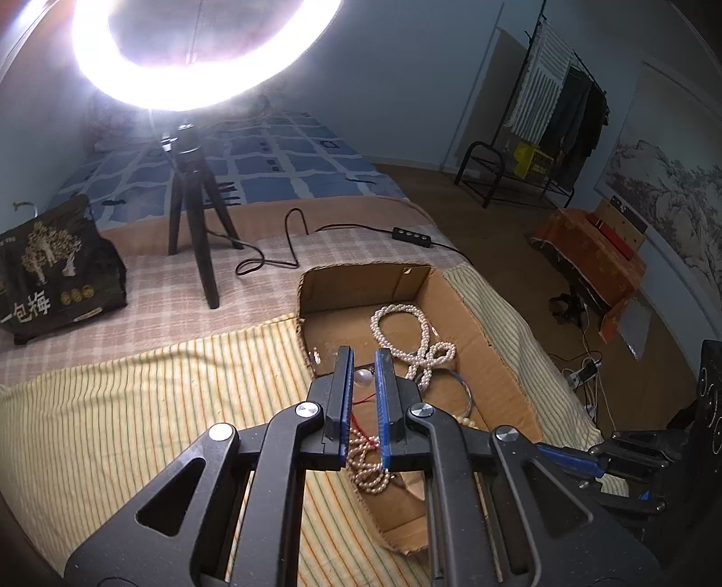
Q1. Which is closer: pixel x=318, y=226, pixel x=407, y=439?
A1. Pixel x=407, y=439.

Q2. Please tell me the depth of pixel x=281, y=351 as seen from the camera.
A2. 27.0cm.

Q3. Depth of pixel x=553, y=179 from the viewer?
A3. 190.9cm.

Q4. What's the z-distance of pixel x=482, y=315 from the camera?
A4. 36.9cm.

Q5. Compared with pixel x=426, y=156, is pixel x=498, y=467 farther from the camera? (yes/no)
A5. No.

